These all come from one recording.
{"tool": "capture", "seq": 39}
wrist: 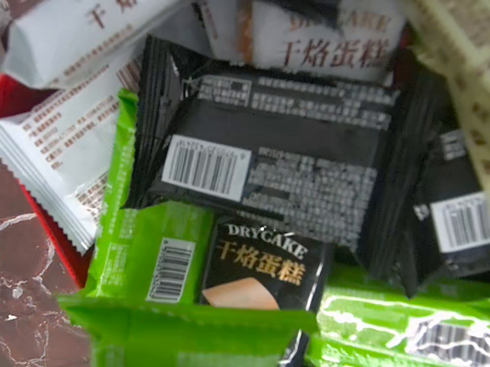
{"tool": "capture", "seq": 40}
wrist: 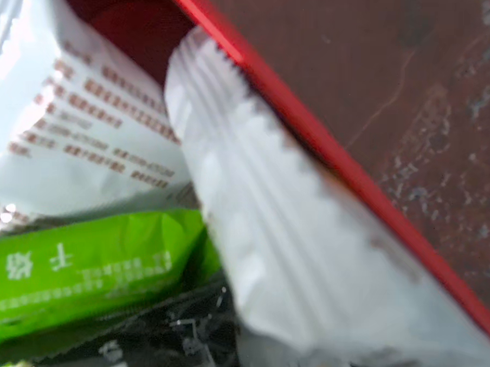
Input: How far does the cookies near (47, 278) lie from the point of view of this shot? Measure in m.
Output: 0.064 metres.
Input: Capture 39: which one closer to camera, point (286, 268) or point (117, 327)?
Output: Point (117, 327) is closer to the camera.
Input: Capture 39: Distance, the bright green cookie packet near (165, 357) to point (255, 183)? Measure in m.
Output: Somewhere around 0.056 metres.
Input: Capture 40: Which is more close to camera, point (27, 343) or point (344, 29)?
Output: That would be point (27, 343).
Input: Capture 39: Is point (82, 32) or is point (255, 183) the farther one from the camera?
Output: That would be point (255, 183).
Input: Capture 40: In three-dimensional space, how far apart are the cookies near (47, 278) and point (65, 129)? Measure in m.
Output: approx 0.027 metres
